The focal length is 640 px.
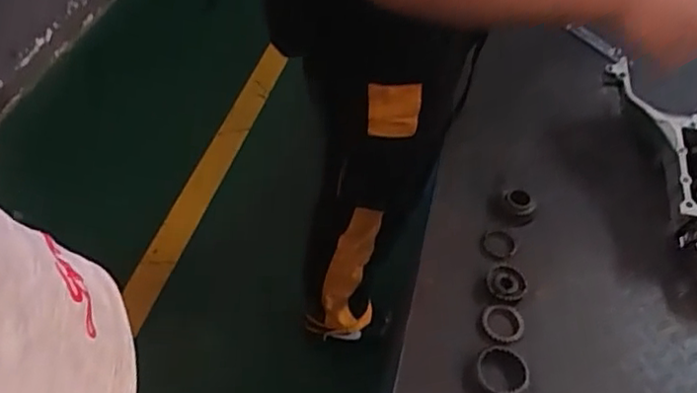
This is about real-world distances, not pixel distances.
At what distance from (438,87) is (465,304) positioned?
0.348m

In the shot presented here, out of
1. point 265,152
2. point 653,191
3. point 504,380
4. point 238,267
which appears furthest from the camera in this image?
point 238,267

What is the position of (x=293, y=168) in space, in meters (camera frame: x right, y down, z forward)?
(-0.114, -0.059, 1.338)

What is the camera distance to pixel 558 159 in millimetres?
1087

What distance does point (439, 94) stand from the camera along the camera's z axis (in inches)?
40.96

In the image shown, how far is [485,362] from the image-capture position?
0.815 metres

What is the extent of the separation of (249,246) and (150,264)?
25.9cm

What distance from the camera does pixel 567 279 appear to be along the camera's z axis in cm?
86.8

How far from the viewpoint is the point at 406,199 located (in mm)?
1272

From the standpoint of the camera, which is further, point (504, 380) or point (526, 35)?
point (526, 35)

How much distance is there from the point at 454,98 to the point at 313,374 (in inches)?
35.36

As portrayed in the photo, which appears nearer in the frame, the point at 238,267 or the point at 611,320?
the point at 611,320

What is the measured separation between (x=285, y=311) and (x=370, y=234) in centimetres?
54.5

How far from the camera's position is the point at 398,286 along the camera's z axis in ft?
4.705

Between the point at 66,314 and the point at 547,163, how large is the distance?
2.842 feet

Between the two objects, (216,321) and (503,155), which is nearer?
(503,155)

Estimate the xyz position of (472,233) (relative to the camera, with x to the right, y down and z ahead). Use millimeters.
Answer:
(186, 55, 961)

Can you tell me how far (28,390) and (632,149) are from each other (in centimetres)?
104.6

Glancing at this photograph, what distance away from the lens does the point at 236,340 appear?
170.9 cm

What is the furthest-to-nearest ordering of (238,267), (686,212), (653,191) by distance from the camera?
1. (238,267)
2. (653,191)
3. (686,212)

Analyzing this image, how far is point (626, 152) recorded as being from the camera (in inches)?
42.88

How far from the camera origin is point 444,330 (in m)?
0.856

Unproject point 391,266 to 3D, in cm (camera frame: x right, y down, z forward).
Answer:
(9.4, 15.2, 139.8)
